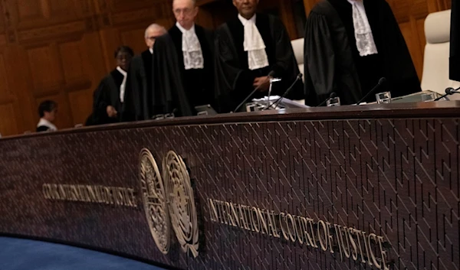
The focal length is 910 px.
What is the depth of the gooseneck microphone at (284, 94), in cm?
495.5
